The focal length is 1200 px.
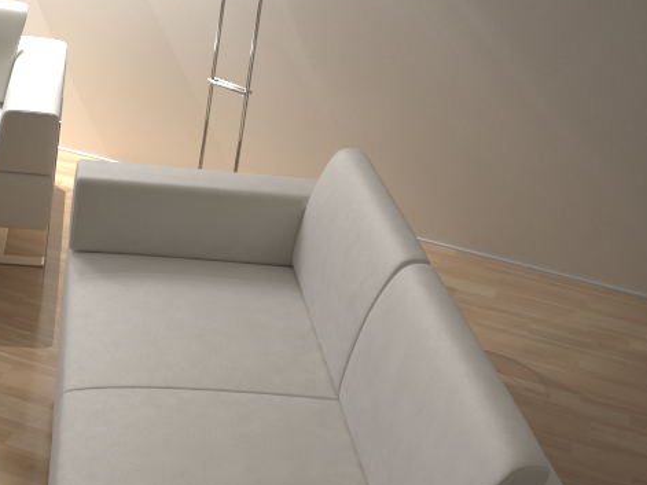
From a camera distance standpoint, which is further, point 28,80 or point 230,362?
point 28,80

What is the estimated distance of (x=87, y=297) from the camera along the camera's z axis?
3002 mm

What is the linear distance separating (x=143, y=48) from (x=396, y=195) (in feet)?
3.81

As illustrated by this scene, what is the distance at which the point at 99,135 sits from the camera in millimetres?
4926

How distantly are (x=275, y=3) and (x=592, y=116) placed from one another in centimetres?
125

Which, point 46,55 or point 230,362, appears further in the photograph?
point 46,55

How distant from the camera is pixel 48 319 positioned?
367 cm

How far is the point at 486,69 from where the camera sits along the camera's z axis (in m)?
4.42

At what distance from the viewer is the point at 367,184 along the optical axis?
9.94ft

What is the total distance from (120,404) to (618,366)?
6.53ft

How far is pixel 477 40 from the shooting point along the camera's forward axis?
4394 millimetres

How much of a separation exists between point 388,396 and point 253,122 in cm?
245

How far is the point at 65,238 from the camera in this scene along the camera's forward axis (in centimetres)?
421

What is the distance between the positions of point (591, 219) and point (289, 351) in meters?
1.97

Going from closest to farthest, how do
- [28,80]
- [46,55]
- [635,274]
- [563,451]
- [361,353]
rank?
[361,353] → [563,451] → [28,80] → [46,55] → [635,274]

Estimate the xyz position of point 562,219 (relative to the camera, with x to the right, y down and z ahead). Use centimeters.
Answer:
(88, -9, 455)

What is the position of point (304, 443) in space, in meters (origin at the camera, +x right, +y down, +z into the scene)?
(-0.04, 0.40, 2.56)

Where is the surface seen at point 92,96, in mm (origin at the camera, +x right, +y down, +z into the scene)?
(-946, -590, 4874)

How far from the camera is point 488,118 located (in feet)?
14.7

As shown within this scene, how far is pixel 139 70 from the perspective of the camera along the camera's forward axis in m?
4.78

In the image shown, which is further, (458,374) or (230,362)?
(230,362)

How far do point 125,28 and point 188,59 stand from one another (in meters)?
0.29

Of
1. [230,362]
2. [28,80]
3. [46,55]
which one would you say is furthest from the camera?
[46,55]
